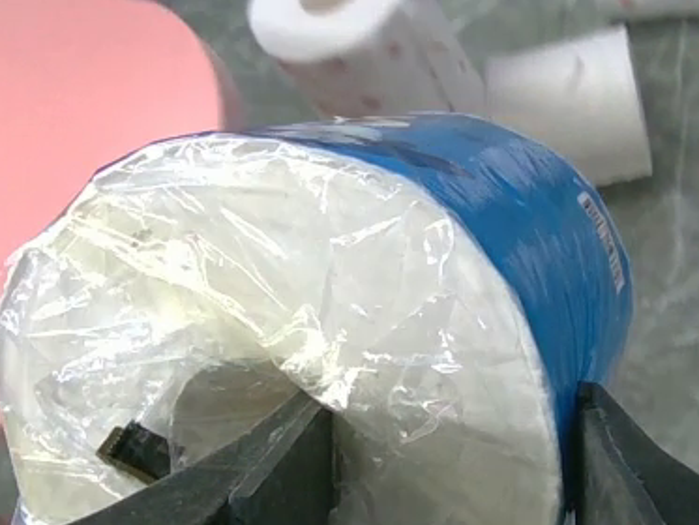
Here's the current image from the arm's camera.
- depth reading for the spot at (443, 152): 0.14 m.
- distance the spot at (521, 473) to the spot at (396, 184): 0.05 m.
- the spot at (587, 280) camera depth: 0.15 m.
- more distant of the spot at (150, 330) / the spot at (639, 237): The spot at (639, 237).
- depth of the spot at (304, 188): 0.13 m.
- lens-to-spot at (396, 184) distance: 0.12 m.
